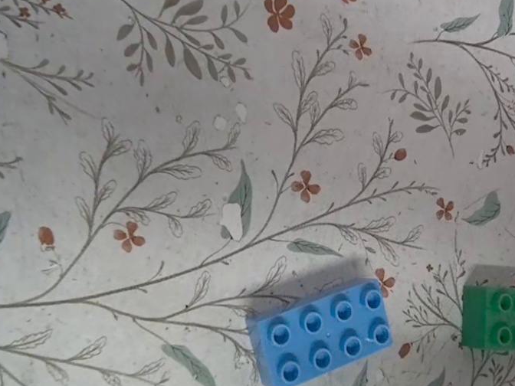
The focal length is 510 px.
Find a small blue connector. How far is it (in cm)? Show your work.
Position in the image: (331, 331)
Endpoints: (257, 360), (384, 312)
Span in the image = √((384 − 257)² + (360 − 312)²) = 136 px
True span ≈ 6.4 cm
Distance from the camera = focal length × true span ÷ span in the image = 510 × 6.4 ÷ 136 = 24.0 cm
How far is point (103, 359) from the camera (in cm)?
22.0
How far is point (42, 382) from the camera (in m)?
0.212
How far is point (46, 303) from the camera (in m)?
0.213
